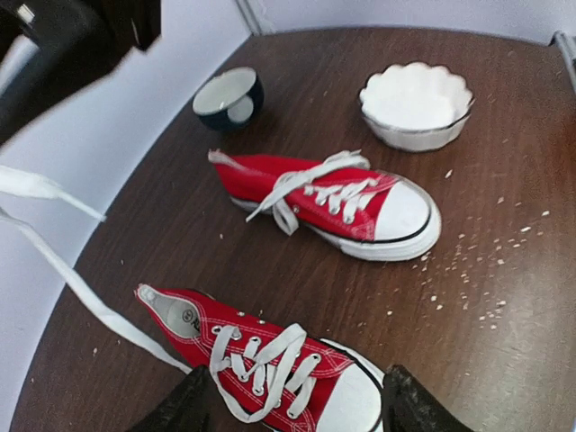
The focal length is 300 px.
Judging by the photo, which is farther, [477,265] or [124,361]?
[124,361]

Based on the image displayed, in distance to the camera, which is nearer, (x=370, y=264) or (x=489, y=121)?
(x=370, y=264)

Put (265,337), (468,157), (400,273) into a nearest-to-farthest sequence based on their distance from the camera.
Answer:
(265,337), (400,273), (468,157)

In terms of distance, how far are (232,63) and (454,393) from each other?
0.707 m

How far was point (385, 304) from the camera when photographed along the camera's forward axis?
0.847 ft

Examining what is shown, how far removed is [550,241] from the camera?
22.5 centimetres

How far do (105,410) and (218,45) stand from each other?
0.759 metres

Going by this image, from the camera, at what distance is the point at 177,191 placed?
433 mm

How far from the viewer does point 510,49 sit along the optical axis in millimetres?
370

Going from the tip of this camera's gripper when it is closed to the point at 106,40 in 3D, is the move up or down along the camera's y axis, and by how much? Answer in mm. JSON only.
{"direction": "up", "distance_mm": 113}

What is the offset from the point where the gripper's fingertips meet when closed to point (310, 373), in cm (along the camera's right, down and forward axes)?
(1.0, 5.7, 11.2)

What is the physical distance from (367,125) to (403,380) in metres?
0.351

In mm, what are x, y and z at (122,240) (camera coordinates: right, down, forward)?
(-273, 25, 425)

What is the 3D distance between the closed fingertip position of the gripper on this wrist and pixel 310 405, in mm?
132

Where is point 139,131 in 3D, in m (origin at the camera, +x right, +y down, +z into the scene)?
(-0.310, -0.185, 0.530)

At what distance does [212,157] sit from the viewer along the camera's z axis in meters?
0.325

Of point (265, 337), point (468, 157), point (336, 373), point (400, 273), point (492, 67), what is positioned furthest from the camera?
point (492, 67)

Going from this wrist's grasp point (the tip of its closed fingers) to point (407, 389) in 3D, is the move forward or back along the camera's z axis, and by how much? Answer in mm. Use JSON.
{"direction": "back", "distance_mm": 18}

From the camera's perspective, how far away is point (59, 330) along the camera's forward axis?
38.1 centimetres

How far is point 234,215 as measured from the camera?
0.370 metres

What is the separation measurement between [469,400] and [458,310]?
8.0cm

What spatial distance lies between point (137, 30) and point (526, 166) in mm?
369

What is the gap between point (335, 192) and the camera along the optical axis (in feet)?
0.925

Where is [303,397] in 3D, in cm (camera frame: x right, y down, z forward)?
(0.6, 12.7, 19.9)

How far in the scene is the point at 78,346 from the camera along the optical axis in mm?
351

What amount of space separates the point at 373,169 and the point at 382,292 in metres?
0.145

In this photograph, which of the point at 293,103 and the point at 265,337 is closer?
the point at 265,337
